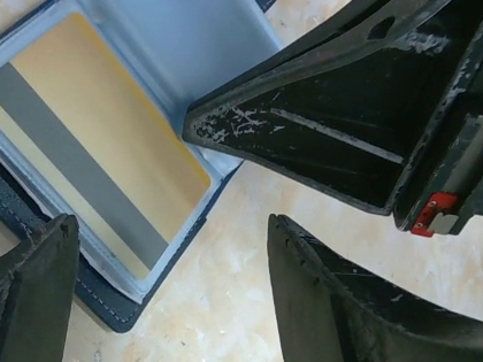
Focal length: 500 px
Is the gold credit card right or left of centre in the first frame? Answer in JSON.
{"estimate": "left"}

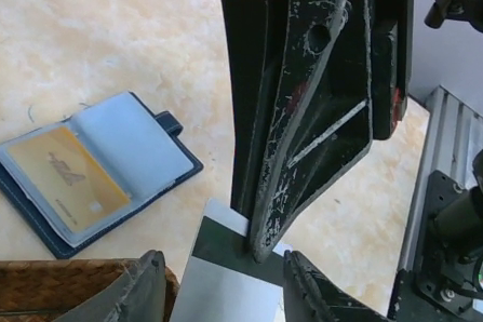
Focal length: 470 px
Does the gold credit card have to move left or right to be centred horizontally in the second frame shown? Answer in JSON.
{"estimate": "right"}

